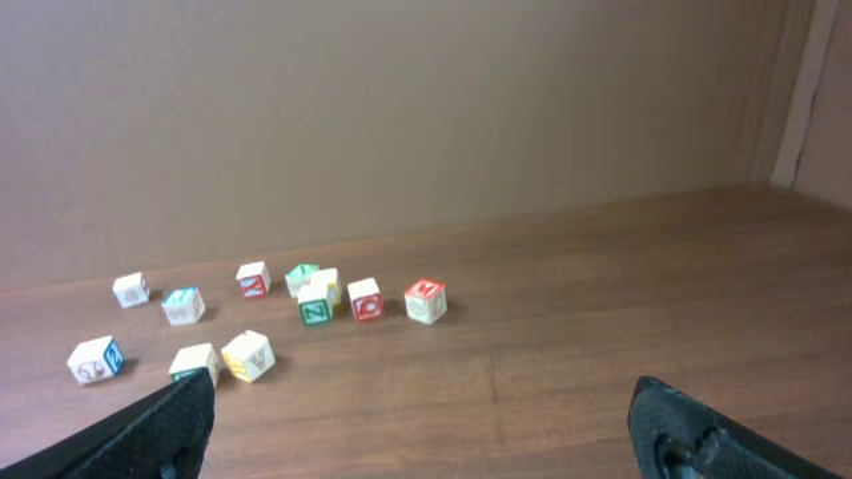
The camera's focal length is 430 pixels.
Q: I need to center on the pale wooden cube at pixel x=96, y=361. Shift left or right?
A: left
Q: How much further along its pointing direction must the tool tip go to reach the level of the pale wooden cube at pixel x=96, y=361?
A: 24.5 centimetres
